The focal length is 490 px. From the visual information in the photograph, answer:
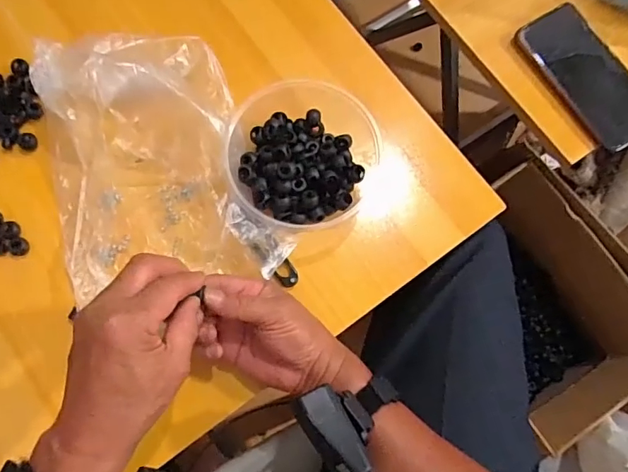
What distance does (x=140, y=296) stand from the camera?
1.040 feet

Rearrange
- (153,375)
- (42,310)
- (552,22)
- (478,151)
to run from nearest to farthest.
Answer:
(153,375)
(42,310)
(552,22)
(478,151)

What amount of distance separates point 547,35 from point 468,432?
1.888ft

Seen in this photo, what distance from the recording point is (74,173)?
0.475 meters

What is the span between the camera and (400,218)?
498mm

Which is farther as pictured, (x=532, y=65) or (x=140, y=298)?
(x=532, y=65)

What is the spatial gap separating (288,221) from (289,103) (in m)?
0.121

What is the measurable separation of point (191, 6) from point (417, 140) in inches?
11.39

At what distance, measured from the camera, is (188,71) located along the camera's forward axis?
1.596ft

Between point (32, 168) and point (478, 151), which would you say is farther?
point (478, 151)

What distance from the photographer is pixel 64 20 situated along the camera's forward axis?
51.7 centimetres

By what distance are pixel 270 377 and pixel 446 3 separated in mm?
438

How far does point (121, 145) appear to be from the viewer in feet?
1.572

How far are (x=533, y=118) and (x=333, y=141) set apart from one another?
0.216 meters

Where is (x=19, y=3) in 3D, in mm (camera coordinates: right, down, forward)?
(-318, -250, 513)

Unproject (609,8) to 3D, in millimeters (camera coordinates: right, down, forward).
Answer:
(321, -248, 562)

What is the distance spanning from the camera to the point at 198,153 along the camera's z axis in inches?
18.65

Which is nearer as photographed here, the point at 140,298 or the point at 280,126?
the point at 140,298

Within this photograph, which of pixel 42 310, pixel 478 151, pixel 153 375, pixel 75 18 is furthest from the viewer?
pixel 478 151

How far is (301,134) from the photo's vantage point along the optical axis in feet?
1.608

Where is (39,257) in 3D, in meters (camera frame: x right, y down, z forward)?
(-0.264, 0.021, 0.454)

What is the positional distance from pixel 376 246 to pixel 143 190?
23.7 cm

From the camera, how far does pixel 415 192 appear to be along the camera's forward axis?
1.657ft
